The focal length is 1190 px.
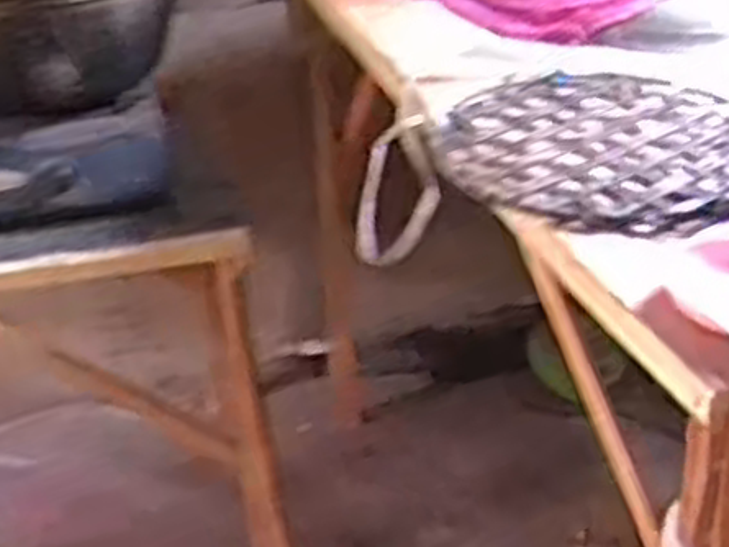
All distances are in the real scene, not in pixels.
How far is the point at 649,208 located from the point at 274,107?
1232mm

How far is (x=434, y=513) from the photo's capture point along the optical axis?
2.12 metres

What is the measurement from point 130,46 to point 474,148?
26.42 inches

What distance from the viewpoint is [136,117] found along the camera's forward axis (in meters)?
1.71

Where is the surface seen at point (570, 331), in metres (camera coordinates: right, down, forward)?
(0.203, 0.057, 1.160)

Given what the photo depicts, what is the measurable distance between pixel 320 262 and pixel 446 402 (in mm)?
353

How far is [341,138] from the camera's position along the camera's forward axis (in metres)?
2.10

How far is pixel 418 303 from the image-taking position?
2.16m

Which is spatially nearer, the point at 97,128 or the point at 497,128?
the point at 497,128

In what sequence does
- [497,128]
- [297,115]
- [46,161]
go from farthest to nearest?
[297,115], [46,161], [497,128]

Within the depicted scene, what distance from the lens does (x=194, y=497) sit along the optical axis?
84.36 inches

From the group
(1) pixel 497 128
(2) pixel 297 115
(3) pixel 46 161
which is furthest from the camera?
(2) pixel 297 115

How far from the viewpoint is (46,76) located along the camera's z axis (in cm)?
167.3

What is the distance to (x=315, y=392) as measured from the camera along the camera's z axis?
7.543ft

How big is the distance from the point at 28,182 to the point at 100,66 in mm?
188

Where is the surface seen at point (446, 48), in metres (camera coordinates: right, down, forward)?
(0.102, -0.277, 1.462)

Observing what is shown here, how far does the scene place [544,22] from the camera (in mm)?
1480

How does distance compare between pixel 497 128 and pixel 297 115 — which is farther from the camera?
pixel 297 115

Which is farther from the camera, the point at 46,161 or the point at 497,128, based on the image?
the point at 46,161

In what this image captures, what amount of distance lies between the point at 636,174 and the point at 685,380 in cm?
32.9

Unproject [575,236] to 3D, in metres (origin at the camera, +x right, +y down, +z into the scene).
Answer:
(0.189, -0.033, 1.052)

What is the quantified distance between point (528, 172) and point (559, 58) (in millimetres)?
308

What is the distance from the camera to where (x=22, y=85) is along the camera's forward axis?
1.68 m
